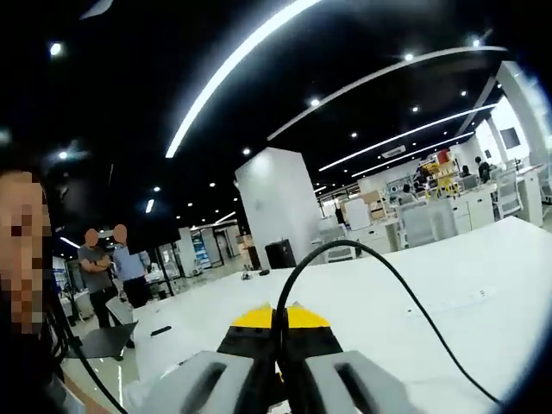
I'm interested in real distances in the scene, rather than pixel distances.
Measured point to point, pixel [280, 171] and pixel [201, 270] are 12 ft apart.
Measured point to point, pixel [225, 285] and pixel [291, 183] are 8 ft apart.
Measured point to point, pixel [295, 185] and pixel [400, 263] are 9 ft apart.
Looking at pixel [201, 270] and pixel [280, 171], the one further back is pixel [201, 270].
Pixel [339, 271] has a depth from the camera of 2 ft.
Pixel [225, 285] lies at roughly 3 ft from the camera.
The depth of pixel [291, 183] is 10 ft.
